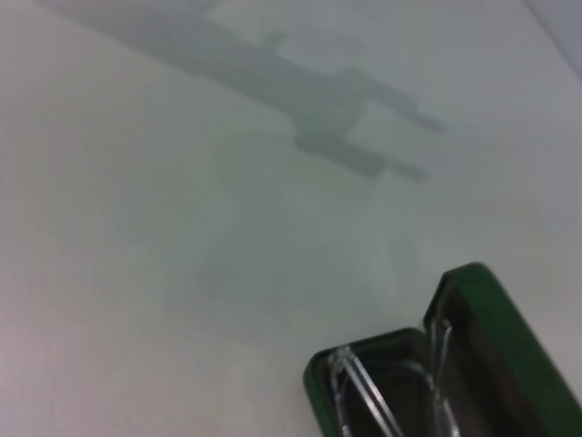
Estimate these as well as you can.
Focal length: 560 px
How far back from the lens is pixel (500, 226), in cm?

36.6

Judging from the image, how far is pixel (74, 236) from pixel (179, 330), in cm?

7.2

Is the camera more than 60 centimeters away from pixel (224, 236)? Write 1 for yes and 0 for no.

0

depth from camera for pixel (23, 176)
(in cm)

29.5

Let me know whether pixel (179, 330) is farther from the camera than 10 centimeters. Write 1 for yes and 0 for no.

1

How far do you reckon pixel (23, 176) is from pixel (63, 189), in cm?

2.1

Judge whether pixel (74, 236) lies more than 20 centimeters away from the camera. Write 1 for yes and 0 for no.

1

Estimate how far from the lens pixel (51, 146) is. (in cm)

31.2

